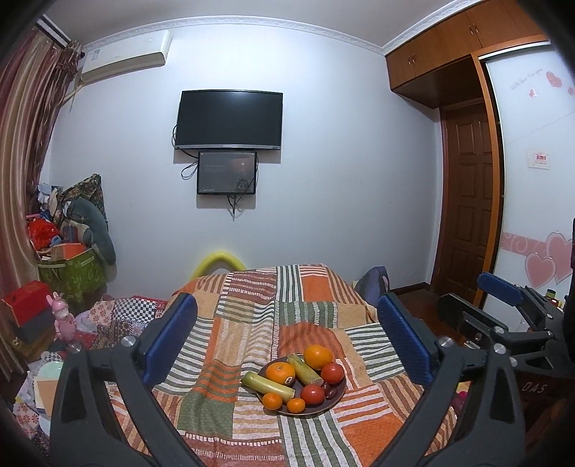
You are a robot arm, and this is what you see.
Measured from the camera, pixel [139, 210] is 1.32 metres away.
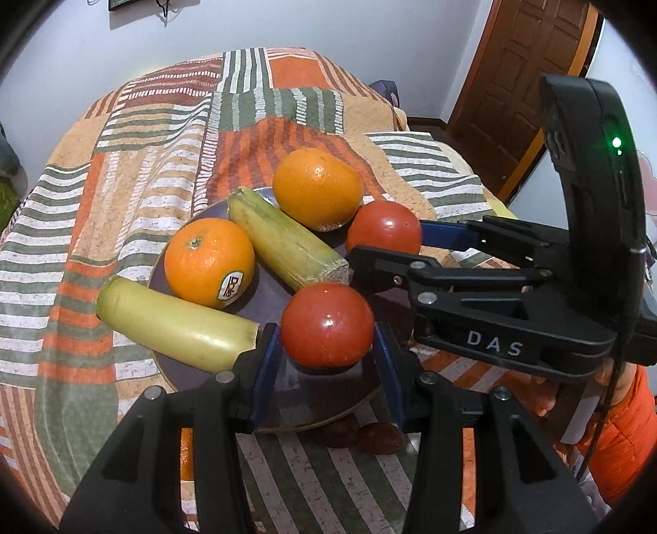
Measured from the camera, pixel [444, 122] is 1.79 metres away.
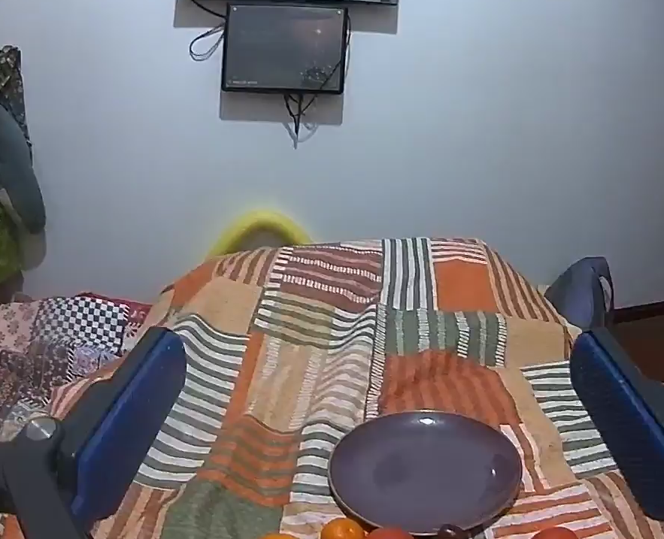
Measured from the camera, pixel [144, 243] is 1.59 metres away.
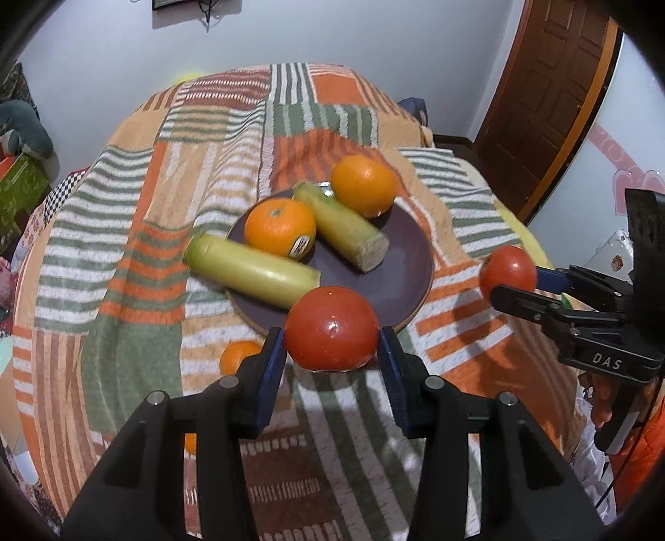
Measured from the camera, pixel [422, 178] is 0.34 metres away.
